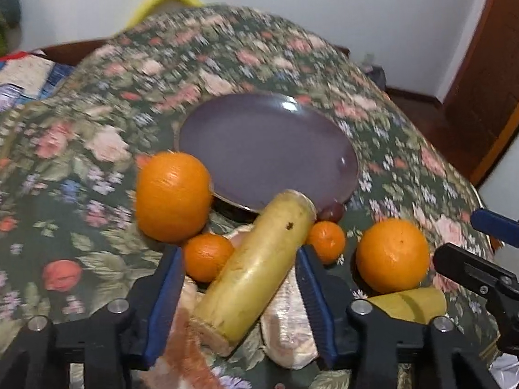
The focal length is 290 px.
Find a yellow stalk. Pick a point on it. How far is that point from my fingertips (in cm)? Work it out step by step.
Where the fingertips would meet: at (241, 254), depth ~ 13.1 cm
Yellow stalk: at (257, 269), depth ~ 15.9 cm
Ahead = object depth - fingertip depth = 15.9 - 13.1 = 2.8 cm
Right of the fingertips ~ 0.9 cm
Down from the fingertips ~ 1.7 cm
Straight-line distance = sqrt(ahead**2 + right**2 + down**2) = sqrt(2.8**2 + 0.9**2 + 1.7**2) = 3.4 cm
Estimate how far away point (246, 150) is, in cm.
30.0
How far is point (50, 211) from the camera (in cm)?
19.3
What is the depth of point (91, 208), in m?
0.209
